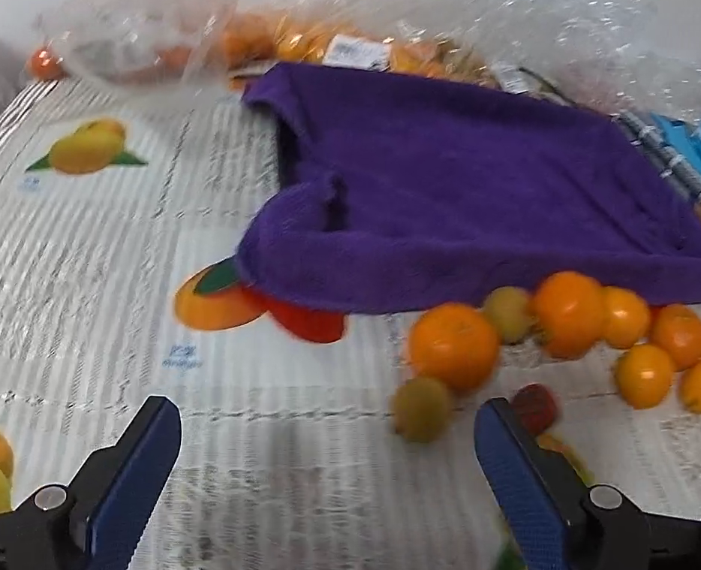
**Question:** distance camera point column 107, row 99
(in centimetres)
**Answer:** 32.1 centimeters.

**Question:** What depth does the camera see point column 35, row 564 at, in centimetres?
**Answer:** 5.0 centimeters.

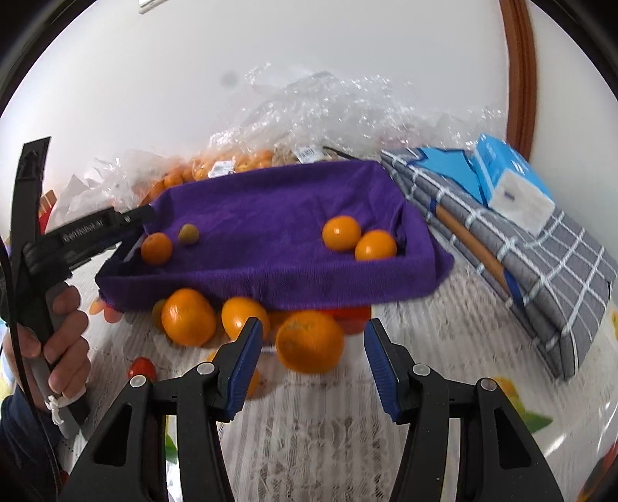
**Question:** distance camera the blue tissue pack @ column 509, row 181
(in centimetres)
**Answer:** 17.9 centimeters.

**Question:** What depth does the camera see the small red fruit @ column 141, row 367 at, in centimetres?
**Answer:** 12.9 centimeters.

